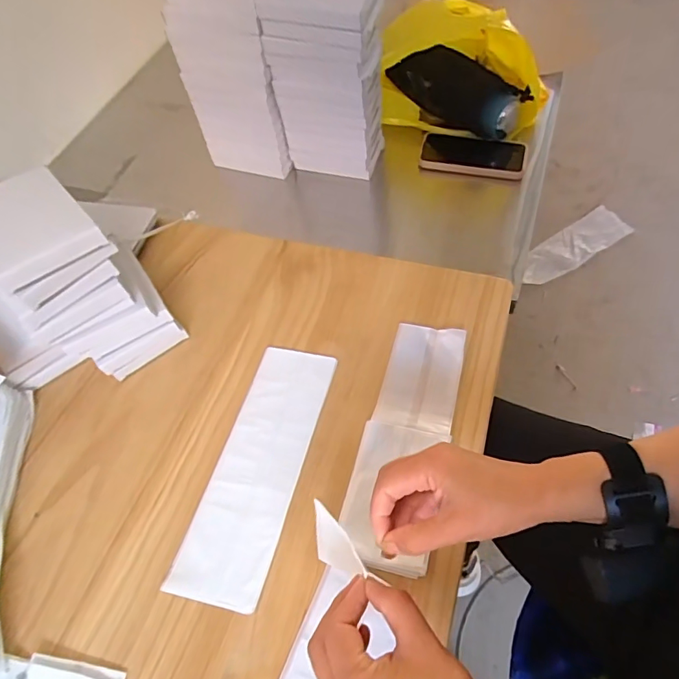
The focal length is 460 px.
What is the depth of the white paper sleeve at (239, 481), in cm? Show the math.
Opposite edges: (292, 350), (207, 604)
Real size ~ 25.8 cm
Size in pixels = sqrt((292 - 207)**2 + (604 - 350)**2) = 268 px
Distance = focal length * real size / size in pixels = 460 * 25.8 / 268 = 44.3 cm
